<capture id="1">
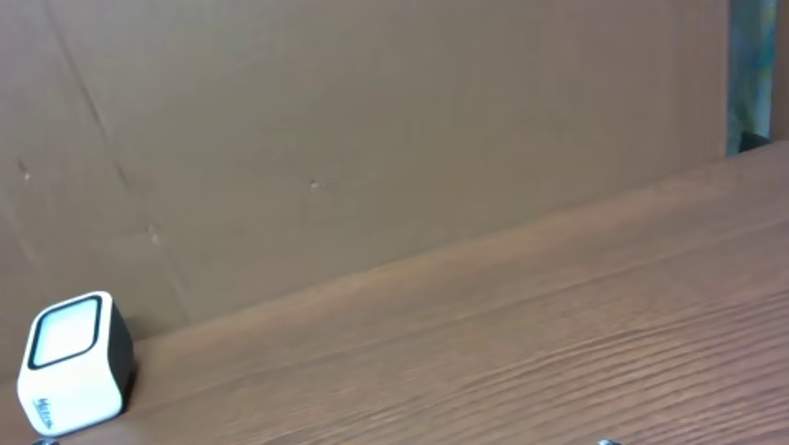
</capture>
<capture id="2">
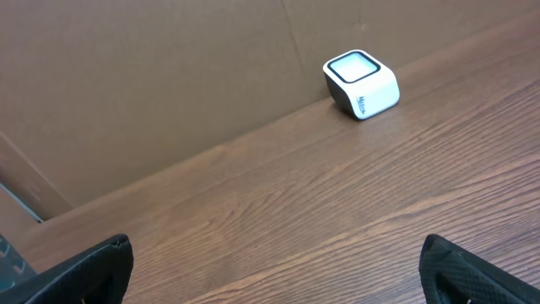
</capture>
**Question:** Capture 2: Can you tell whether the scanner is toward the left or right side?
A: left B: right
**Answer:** B

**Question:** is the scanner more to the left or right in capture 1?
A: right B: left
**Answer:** B

